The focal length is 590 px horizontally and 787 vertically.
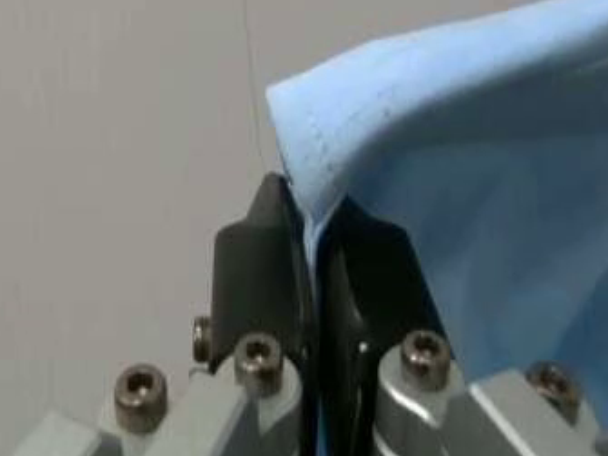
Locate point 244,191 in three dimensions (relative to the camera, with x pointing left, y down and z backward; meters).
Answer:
(0.046, -0.020, -0.437)

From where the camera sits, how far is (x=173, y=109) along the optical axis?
1.367 feet

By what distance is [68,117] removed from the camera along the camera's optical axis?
1.316 feet

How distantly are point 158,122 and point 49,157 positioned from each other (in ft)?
0.26

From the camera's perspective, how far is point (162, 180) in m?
0.42

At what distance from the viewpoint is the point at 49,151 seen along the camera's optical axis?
402mm

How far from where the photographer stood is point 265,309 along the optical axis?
0.334 feet

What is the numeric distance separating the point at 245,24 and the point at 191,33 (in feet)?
0.13

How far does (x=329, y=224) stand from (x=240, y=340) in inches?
1.24

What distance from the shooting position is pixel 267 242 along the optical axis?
0.12 meters

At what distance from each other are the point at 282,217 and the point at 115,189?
0.32 meters

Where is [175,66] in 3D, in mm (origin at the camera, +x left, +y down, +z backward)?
(93, -87, -412)

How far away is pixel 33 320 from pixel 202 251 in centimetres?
13.1

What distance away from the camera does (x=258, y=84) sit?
0.43 m

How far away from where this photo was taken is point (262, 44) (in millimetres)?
423

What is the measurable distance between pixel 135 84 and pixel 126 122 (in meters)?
0.02

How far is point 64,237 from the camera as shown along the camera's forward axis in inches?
16.26

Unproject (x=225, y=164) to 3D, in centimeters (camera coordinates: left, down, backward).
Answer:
(5.9, -3.5, -43.1)
